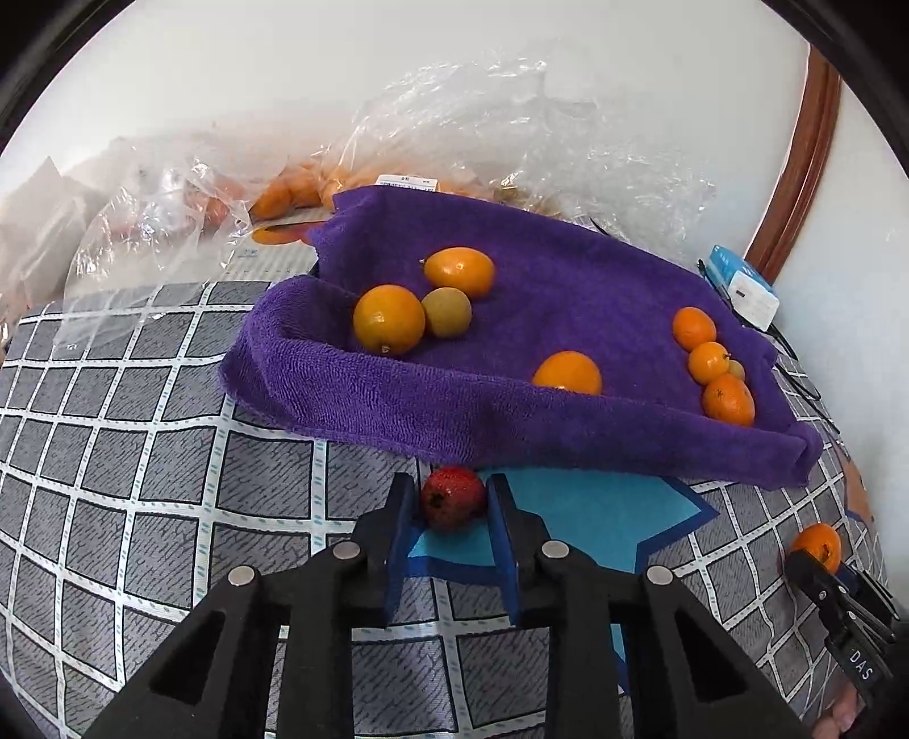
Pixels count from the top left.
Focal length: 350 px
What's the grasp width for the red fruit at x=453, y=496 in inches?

0.9

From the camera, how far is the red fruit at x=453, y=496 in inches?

4.4

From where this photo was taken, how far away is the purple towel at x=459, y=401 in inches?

4.6

